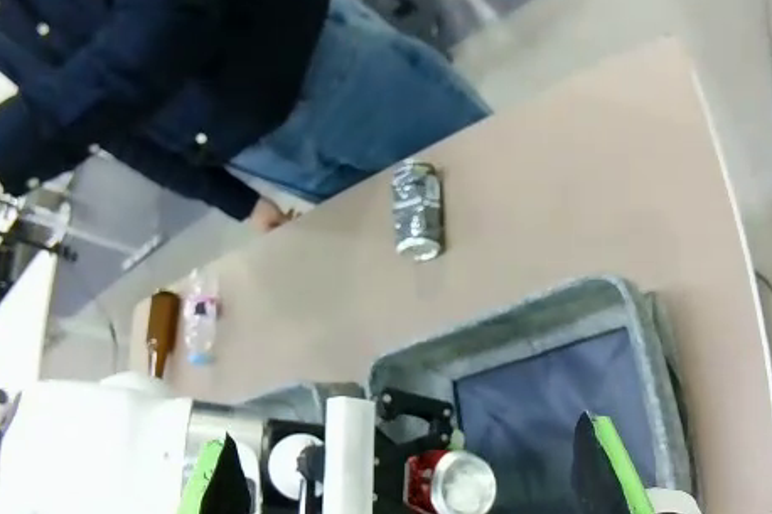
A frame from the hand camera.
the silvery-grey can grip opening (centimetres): 5.9
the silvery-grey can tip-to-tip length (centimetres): 11.9
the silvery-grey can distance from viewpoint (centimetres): 73.1
